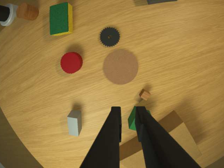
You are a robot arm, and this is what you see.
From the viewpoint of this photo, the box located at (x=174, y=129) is 30.9 cm away.
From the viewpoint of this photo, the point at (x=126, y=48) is 32.8 cm away.
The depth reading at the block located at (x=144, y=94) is 34.0 cm.
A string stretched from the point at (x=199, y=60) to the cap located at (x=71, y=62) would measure 39.9 cm.
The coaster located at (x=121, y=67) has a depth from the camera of 34.0 cm.
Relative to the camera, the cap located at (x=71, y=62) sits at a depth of 31.7 cm.
